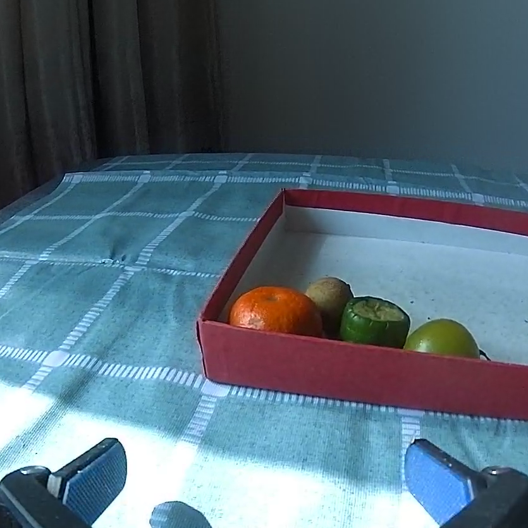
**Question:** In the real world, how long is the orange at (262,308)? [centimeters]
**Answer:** I'd say 3.9 centimeters.

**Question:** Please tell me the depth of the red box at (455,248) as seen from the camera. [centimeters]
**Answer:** 32.6 centimeters from the camera.

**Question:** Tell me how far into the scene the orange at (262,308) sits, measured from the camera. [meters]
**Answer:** 0.207 meters, roughly.

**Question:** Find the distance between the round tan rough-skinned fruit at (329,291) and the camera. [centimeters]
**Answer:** It's about 22.8 centimeters away.

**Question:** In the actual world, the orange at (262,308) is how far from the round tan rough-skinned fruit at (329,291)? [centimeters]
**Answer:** Straight line: 3.9 centimeters.

